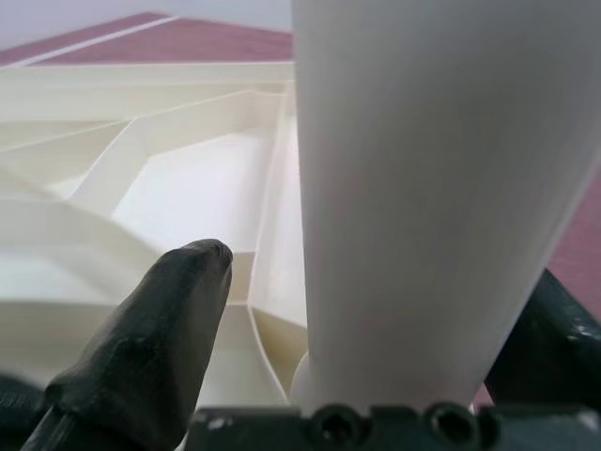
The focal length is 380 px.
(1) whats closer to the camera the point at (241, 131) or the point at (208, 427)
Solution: The point at (208, 427)
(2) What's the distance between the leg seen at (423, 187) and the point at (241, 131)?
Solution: 26.1 cm
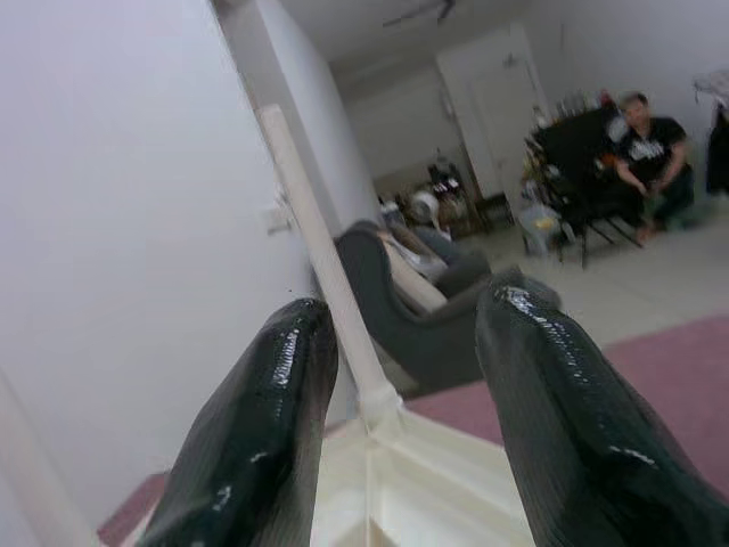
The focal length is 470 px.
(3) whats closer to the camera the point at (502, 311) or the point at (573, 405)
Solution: The point at (573, 405)
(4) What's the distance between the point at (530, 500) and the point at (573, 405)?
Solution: 2.3 cm
